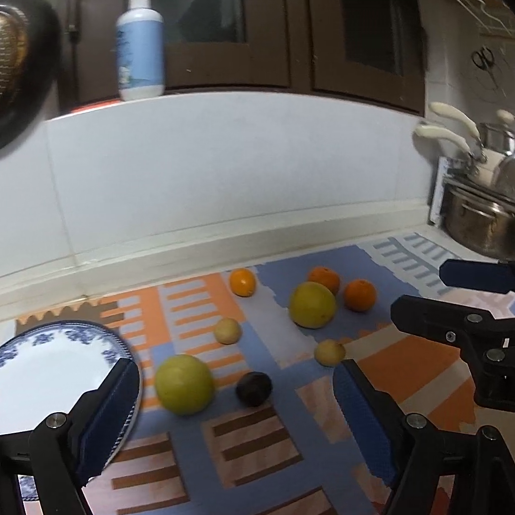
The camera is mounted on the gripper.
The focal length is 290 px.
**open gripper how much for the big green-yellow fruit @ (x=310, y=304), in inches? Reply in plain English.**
For the big green-yellow fruit @ (x=310, y=304), the width is 1.9 inches.

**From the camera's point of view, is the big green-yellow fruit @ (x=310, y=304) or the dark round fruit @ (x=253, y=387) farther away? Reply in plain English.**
Between the dark round fruit @ (x=253, y=387) and the big green-yellow fruit @ (x=310, y=304), the one lying at greater depth is the big green-yellow fruit.

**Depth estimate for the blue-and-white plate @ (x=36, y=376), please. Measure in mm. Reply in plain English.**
In this image, the depth of the blue-and-white plate @ (x=36, y=376) is roughly 242 millimeters.

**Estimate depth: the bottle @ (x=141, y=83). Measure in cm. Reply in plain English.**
The camera sees the bottle @ (x=141, y=83) at a depth of 27.9 centimeters.

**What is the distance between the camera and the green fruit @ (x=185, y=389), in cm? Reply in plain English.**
Relative to the camera, the green fruit @ (x=185, y=389) sits at a depth of 20.4 centimeters.

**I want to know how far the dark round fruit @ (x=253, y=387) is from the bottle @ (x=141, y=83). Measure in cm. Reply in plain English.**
Straight-line distance, the dark round fruit @ (x=253, y=387) to the bottle @ (x=141, y=83): 35.9 centimeters.

